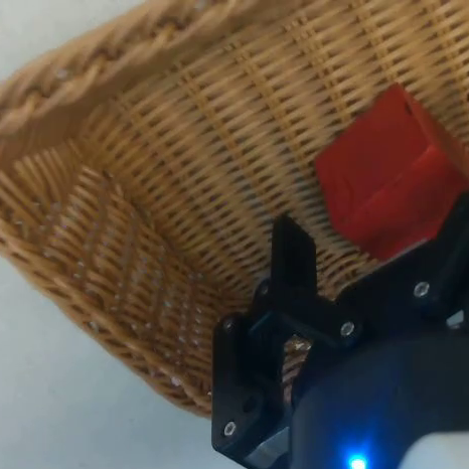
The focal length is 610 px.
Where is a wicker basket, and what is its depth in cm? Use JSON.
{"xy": [128, 231], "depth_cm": 27.8}
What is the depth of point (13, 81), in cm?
19.0
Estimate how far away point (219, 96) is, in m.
0.26
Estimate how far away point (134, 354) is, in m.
0.27
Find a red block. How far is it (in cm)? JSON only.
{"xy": [387, 177], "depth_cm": 23.7}
